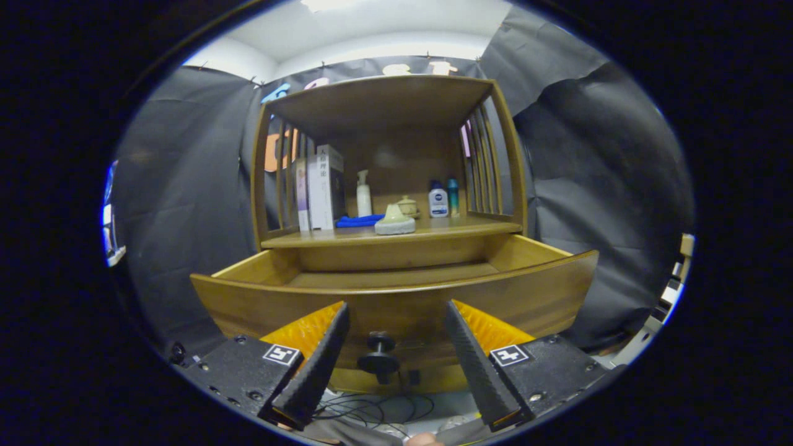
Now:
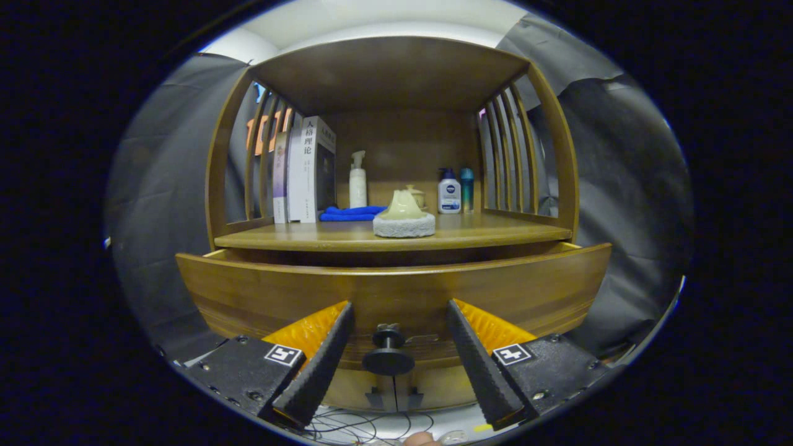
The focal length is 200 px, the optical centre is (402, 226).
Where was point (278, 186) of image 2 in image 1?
[301, 202]
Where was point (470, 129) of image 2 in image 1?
[454, 144]
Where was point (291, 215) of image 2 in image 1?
[313, 224]
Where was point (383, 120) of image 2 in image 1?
[380, 142]
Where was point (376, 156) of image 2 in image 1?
[377, 173]
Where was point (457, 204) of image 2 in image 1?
[445, 209]
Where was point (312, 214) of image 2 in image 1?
[330, 223]
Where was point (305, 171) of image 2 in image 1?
[322, 189]
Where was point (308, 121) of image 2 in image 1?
[321, 149]
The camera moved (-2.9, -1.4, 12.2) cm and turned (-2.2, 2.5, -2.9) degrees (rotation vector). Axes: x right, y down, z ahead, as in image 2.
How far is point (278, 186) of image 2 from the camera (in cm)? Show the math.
In image 1: (301, 202)
Lens distortion: too large to triangulate
Depth ≈ 37.1 cm
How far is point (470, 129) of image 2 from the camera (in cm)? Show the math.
In image 1: (454, 144)
Lens distortion: too large to triangulate
Depth ≈ 51.9 cm
